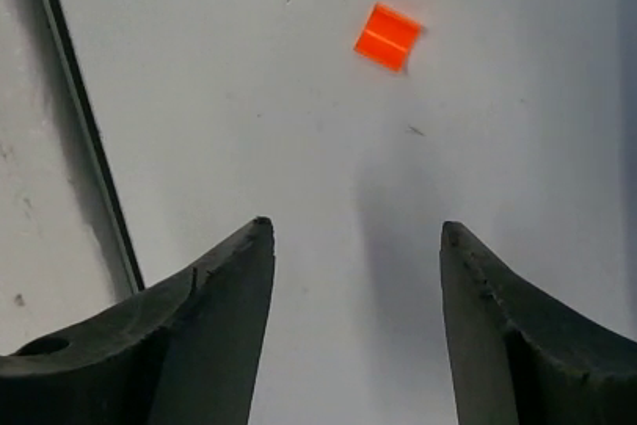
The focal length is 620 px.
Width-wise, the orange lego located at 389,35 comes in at 1.5 cm.
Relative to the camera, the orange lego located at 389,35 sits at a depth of 19.2 cm.
